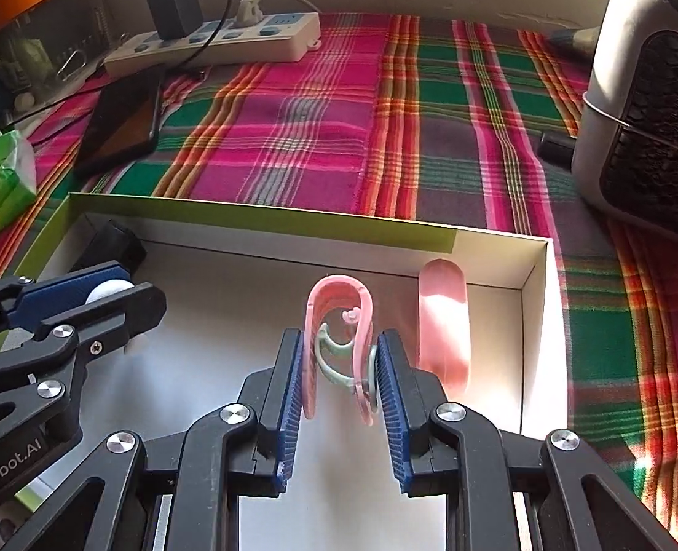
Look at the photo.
| sensor-to-box seen at column 279, row 224 distance | 15cm. |
| further back: pixel column 390, row 372 or the pink U-shaped clip seen at column 337, row 304 | The pink U-shaped clip seen at column 337, row 304. |
| the pink oblong case seen at column 443, row 320 z distance from camera | 13cm. |
| depth reading for pixel column 565, row 207 | 18cm. |
| pixel column 643, row 165 range from camera | 13cm. |
| depth of pixel column 310, row 444 | 13cm. |
